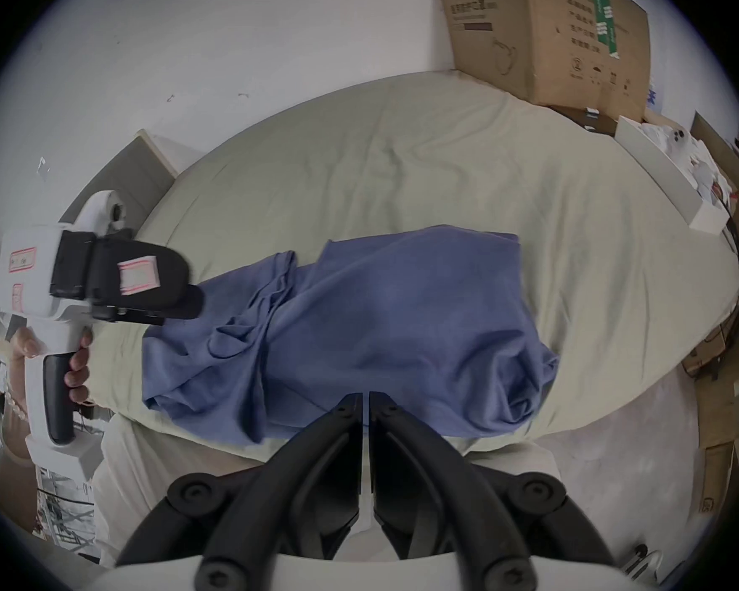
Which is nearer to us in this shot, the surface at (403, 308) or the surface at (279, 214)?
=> the surface at (403, 308)
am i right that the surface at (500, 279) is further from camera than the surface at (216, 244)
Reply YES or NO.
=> NO
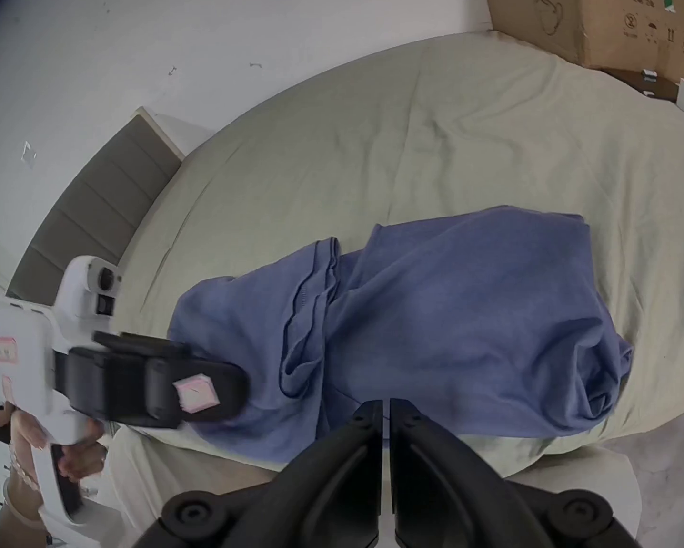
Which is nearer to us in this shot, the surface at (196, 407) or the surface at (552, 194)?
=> the surface at (196, 407)
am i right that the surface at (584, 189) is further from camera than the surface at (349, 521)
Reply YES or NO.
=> YES
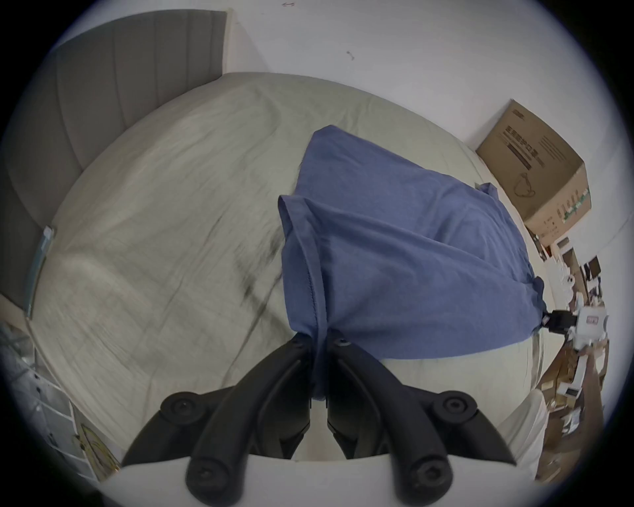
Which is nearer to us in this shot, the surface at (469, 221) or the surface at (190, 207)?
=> the surface at (190, 207)
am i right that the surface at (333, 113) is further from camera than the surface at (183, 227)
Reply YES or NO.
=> YES
